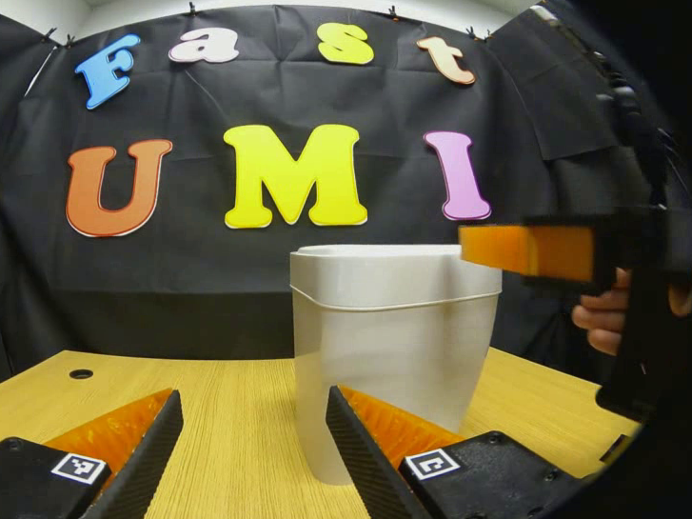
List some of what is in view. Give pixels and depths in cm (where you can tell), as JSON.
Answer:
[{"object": "lid", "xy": [388, 253]}, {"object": "bin", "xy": [394, 347], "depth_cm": 22.4}]

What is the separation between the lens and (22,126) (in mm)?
386

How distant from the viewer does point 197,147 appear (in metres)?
0.616

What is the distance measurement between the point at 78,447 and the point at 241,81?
2.901ft

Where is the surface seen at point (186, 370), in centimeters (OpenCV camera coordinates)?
(-29.4, 24.7, 48.8)

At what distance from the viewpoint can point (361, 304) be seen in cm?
21.4

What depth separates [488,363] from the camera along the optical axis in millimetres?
593

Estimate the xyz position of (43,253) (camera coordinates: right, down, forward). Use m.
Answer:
(-0.696, -0.024, 0.449)

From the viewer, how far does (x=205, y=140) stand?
0.623 metres

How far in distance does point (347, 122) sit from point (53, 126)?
0.823 meters

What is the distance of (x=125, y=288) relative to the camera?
1.771 feet

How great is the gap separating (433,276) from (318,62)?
854 mm

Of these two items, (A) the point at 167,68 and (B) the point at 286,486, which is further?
(A) the point at 167,68

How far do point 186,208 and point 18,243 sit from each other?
466 mm

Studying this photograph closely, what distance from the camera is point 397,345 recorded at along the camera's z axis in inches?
8.85

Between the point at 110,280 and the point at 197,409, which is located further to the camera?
the point at 110,280

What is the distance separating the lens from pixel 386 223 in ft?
2.483
